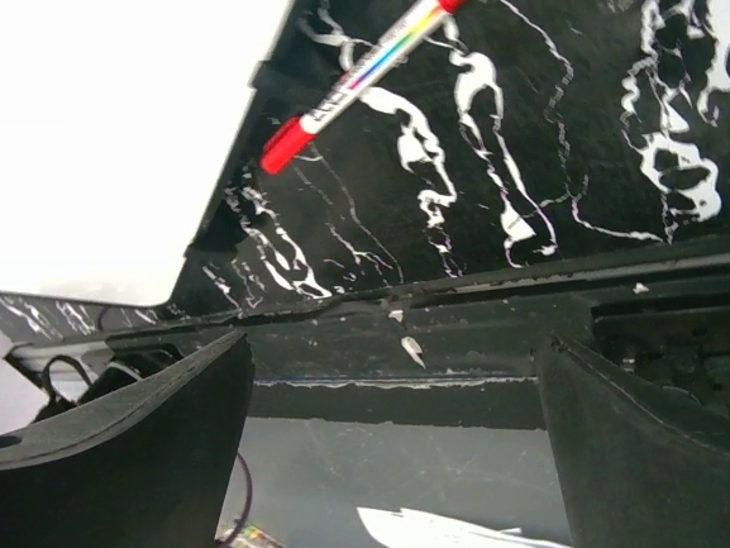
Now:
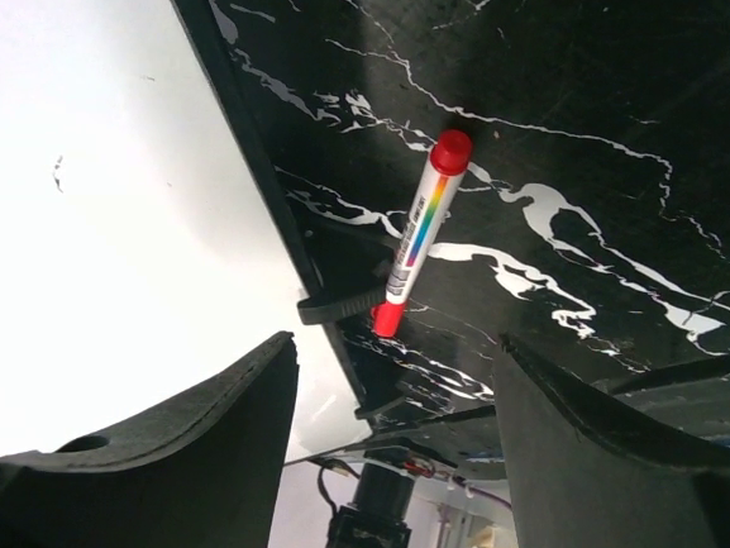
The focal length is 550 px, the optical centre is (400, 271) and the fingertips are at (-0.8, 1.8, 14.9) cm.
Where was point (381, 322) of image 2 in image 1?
[275, 151]
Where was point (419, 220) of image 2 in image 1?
[391, 43]
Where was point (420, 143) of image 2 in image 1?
out of view
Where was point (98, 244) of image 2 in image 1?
out of view
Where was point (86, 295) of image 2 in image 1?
out of view
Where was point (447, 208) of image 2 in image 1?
[409, 52]
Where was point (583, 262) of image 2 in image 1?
[473, 143]
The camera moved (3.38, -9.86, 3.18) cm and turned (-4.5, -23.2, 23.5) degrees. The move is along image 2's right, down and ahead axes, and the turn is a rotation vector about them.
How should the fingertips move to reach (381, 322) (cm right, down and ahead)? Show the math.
Match in image 1: (275, 151)
Lens distortion: small
With the camera's turn undone = (275, 151) rotated by (4.5, 23.2, -23.5) degrees = (448, 124)
Shift in y = 124 − 322 = -198 px
Pixels from centre = 124 − 271 = -147 px
Depth = (focal length × move down − pixels from centre × move ahead) / shift = (550 × (-9.86) − (-147) × 3.18) / (-198) = (-5423 − (-467.46)) / (-198) = -4955.54 / (-198) = 25.0 cm
Right of the camera = (x − centre x) × depth / focal length = (381 − 400) × 25.0 / 550 = -0.9 cm
Down from the camera = (y − centre y) × depth / focal length = (322 − 271) × 25.0 / 550 = 2.3 cm
Offset = (right, down, depth) − fingertips = (-0.9, 2.3, 25.0) − (-0.8, 1.8, 14.9) = (-0.1, 0.5, 10.1) cm
If I closed now, would that point be between the fingertips? no
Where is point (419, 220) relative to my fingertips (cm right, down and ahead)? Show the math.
Match in image 1: (391, 43)
Lens distortion: small
With the camera's turn undone = (391, 43) rotated by (4.5, 23.2, -23.5) degrees = (510, -43)
Shift in y = -43 − 220 = -263 px
Pixels from centre = -43 − 271 = -314 px
Depth = (focal length × move down − pixels from centre × move ahead) / shift = (550 × (-9.86) − (-314) × 3.18) / (-263) = (-5423 − (-998.52)) / (-263) = -4424.48 / (-263) = 16.8 cm
Right of the camera = (x − centre x) × depth / focal length = (419 − 400) × 16.8 / 550 = 0.6 cm
Down from the camera = (y − centre y) × depth / focal length = (220 − 271) × 16.8 / 550 = -1.6 cm
Offset = (right, down, depth) − fingertips = (0.6, -1.6, 16.8) − (-0.8, 1.8, 14.9) = (1.4, -3.4, 1.9) cm
If I closed now, would that point be between the fingertips? no
